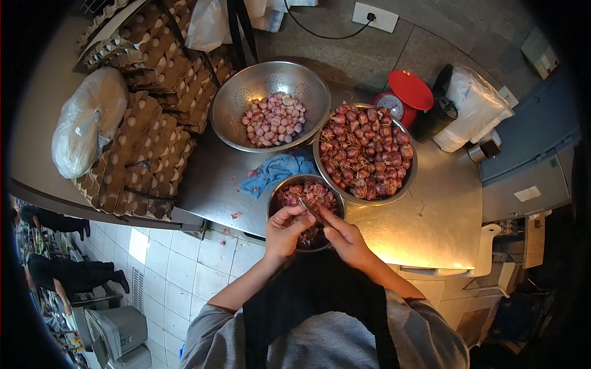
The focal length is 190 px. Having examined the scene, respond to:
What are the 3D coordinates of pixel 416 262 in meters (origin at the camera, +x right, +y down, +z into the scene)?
(0.384, 0.240, 0.492)

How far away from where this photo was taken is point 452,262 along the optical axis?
1.582 feet

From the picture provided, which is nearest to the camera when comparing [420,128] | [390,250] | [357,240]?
[357,240]

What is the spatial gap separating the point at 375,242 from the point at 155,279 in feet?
6.38

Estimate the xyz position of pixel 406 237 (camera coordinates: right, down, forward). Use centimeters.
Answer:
(33.5, 14.9, 50.6)

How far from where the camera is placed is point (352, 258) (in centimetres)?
30.1

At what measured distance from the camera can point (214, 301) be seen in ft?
0.99

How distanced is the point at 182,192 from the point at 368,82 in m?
0.76

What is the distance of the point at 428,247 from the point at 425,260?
0.146 feet

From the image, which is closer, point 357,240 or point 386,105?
point 357,240

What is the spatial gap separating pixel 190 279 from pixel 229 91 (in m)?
1.49

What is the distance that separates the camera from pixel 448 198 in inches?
20.72

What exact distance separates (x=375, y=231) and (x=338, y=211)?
0.16m

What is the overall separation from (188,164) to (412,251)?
79.2 cm

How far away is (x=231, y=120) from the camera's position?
537 millimetres

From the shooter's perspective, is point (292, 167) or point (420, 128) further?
point (420, 128)

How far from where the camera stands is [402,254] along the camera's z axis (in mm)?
500

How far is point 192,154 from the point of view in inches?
22.57

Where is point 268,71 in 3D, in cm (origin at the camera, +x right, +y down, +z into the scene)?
(-10.0, -38.4, 52.8)

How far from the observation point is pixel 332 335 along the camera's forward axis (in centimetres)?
18.4

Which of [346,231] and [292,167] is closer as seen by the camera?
[346,231]

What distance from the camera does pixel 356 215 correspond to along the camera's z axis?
1.724 feet

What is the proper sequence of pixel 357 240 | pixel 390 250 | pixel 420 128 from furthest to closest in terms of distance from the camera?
1. pixel 420 128
2. pixel 390 250
3. pixel 357 240
